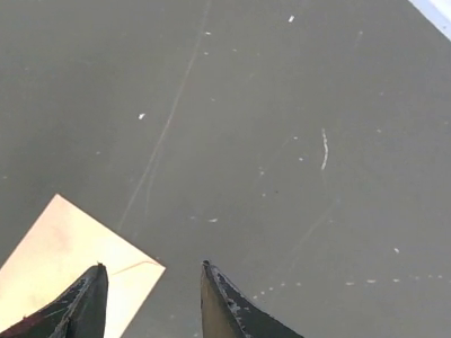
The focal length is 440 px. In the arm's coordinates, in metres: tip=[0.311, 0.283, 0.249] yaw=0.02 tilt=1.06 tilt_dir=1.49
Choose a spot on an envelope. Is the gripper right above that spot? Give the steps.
Envelope: pixel (65, 240)
Spot straight below the gripper: (106, 285)
Error right in the image: about -0.034 m
Error up in the image: about 0.037 m
Image right, in the arm's axes = (cos(yaw), sin(yaw)) = (cos(0.02), sin(0.02)) = (1.000, 0.020)
Image up, in the arm's axes = (-sin(yaw), cos(yaw)) = (-0.020, 1.000)
Move = error right * image right + error up * image up = -0.034 * (1.000, 0.020) + 0.037 * (-0.020, 1.000) = (-0.035, 0.036) m
New position = tip + move = (0.311, 0.283) + (-0.035, 0.036) = (0.276, 0.319) m
Length of the move = sqrt((-0.035)^2 + 0.036^2) = 0.050 m
Lined up (within 0.02 m)? 0.050 >= 0.02, so no
